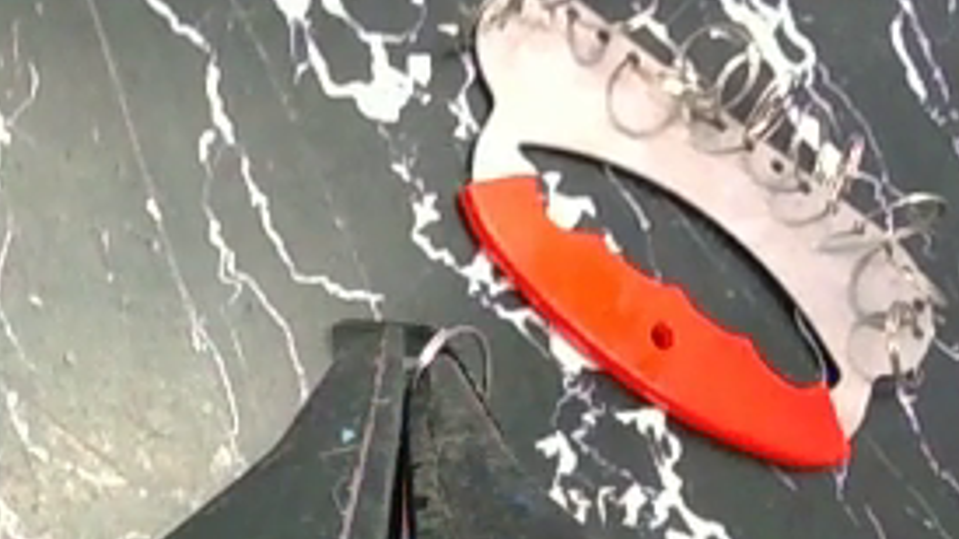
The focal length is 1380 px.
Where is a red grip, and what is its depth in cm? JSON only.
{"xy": [628, 320], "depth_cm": 32.5}
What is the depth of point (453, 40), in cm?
34.1
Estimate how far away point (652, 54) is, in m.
0.37
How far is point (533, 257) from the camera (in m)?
0.32
